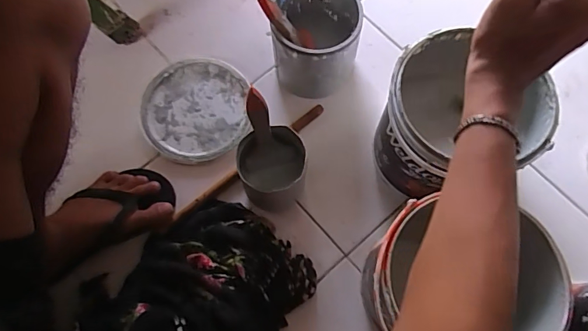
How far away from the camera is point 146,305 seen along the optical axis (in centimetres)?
54.9

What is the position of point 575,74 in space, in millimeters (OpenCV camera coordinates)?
(435, -141, 659)

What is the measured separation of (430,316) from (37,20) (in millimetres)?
314

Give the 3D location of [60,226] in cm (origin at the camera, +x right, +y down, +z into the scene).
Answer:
(-29.9, 7.9, 54.8)

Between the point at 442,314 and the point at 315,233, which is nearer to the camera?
the point at 442,314

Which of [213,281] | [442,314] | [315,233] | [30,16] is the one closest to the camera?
[442,314]

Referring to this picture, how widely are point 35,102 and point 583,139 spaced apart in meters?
0.703

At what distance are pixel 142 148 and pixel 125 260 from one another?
16.6 centimetres

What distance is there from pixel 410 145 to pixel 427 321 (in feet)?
0.880

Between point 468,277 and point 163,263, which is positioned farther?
point 163,263

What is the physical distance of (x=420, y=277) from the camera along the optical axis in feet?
0.928

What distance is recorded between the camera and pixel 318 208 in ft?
2.064

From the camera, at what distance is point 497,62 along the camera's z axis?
0.321 m

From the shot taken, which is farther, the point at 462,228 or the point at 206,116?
the point at 206,116

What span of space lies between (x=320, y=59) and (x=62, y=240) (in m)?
0.415

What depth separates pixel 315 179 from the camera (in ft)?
2.132

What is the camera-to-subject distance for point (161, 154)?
64.1 cm

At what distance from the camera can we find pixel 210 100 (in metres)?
0.677

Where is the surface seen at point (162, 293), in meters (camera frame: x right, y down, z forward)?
(-0.170, 0.166, 0.553)

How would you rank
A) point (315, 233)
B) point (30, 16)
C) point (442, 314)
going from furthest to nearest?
point (315, 233)
point (30, 16)
point (442, 314)

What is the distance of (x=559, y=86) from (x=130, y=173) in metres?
0.659

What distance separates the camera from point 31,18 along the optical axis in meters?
0.280

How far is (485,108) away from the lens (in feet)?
1.017
